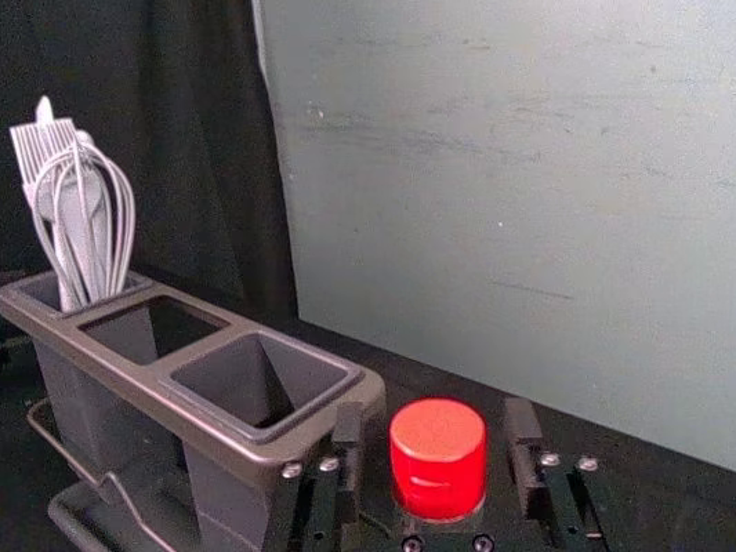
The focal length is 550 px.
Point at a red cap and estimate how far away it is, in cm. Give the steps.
Location: (437, 456)
Endpoints: (390, 460), (486, 460)
Apparent size = 486 − 390 = 96 px
Physical size ≈ 2.9 cm
Depth = focal length × physical size / apparent size = 550 × 2.9 / 96 = 16.6 cm
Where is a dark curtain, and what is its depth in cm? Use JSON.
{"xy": [107, 40], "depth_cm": 79.6}
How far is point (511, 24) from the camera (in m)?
0.666
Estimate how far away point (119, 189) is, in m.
0.274
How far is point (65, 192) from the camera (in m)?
0.285
